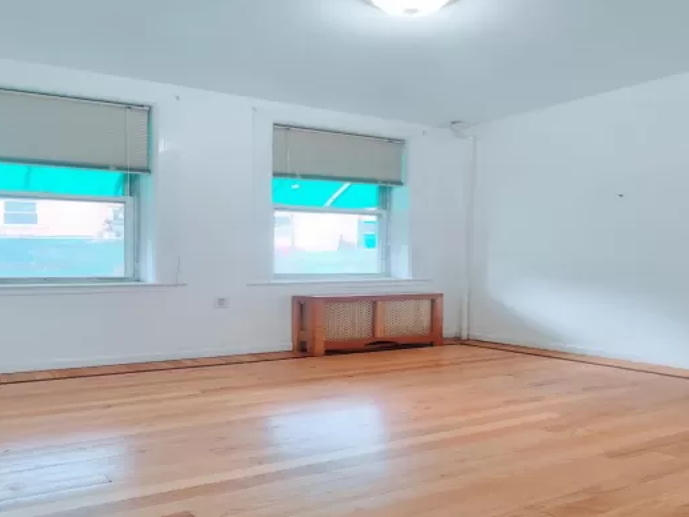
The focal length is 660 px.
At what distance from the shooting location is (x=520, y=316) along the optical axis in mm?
6049

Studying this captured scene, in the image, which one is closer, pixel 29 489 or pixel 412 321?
pixel 29 489

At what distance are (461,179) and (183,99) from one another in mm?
2848

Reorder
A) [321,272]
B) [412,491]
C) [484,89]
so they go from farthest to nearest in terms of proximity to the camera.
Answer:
[321,272] > [484,89] > [412,491]

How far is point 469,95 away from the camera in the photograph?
17.6 feet

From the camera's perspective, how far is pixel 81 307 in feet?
15.7

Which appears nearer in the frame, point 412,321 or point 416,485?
point 416,485

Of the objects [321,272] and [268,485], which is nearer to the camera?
[268,485]

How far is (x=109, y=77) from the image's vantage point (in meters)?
4.89

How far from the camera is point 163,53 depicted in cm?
439

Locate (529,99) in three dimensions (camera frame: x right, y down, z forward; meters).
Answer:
(1.55, -1.33, 5.51)

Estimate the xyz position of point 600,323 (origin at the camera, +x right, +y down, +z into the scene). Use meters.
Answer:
(2.10, 0.53, 5.33)

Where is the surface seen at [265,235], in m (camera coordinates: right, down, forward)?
(-0.66, -0.19, 5.56)

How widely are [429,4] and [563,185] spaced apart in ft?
9.25

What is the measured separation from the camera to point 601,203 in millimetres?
5327

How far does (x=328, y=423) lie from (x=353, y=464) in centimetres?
67

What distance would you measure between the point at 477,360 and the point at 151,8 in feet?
11.1

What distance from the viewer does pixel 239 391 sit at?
3.97 meters

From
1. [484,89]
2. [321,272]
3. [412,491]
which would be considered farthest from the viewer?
[321,272]

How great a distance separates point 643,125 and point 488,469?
3580 mm

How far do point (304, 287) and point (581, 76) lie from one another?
109 inches

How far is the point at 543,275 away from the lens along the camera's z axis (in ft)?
19.1

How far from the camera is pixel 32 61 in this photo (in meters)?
4.59
